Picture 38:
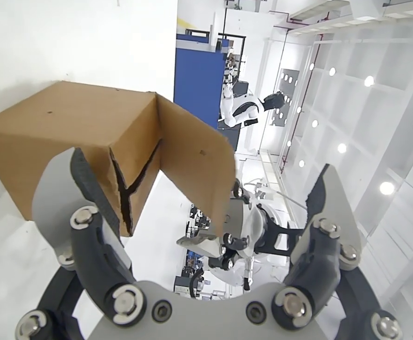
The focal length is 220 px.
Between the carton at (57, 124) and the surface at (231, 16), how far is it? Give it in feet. 25.8 feet
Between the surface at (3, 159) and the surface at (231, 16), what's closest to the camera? The surface at (3, 159)
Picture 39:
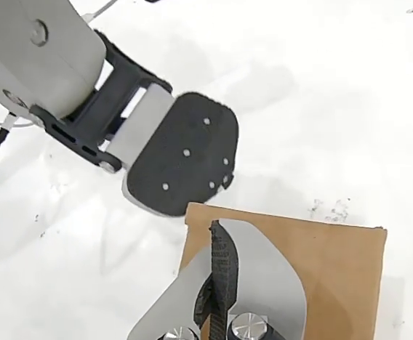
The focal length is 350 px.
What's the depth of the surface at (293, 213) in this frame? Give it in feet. 0.8 feet
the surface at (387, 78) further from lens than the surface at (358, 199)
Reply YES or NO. YES
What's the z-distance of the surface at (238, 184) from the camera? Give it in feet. 0.8 feet
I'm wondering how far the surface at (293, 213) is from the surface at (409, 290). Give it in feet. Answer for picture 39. 0.3 feet
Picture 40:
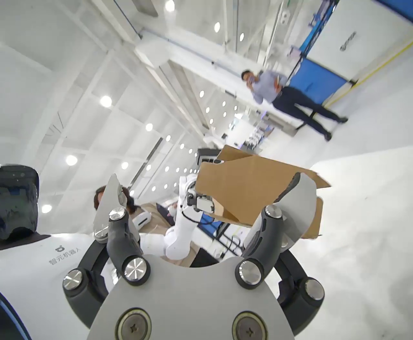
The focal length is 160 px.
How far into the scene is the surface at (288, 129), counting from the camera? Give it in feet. 13.6 feet
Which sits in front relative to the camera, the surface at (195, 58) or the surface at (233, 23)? The surface at (195, 58)
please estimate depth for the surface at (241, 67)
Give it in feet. 9.0 feet
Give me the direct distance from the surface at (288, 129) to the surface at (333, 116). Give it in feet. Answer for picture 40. 6.6 feet
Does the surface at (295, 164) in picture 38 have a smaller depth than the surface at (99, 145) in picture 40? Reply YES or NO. NO
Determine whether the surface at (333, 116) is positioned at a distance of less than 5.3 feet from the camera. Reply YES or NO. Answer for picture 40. NO
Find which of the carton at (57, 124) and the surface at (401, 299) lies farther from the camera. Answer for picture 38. The surface at (401, 299)
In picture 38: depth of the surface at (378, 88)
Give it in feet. 15.3 feet
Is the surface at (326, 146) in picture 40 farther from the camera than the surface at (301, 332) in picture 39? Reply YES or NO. YES
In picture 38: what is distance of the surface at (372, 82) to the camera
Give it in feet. 15.9 feet
